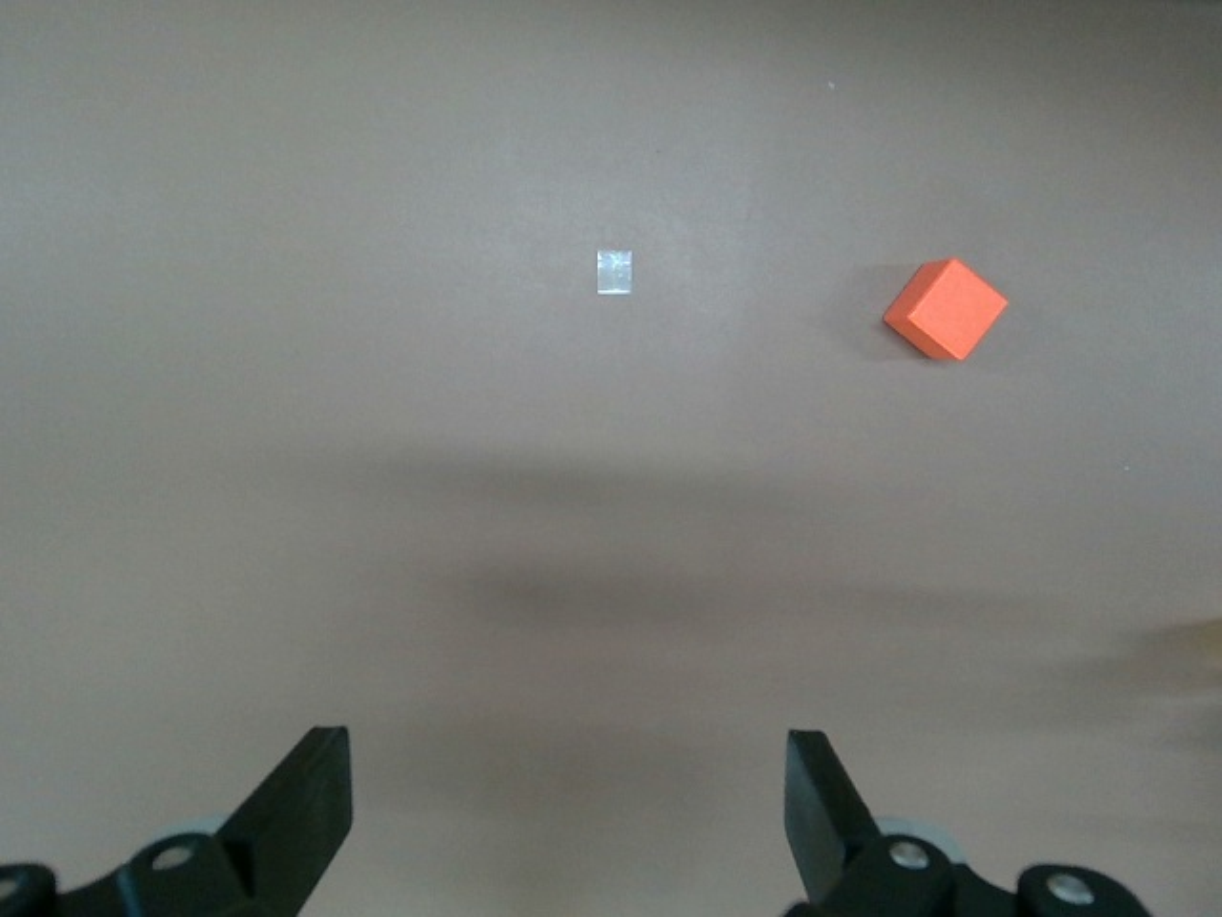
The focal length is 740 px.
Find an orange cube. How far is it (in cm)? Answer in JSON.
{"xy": [948, 306], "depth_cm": 48.8}
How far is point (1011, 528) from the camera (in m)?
0.564
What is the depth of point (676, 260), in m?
0.528
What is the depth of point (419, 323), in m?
0.534
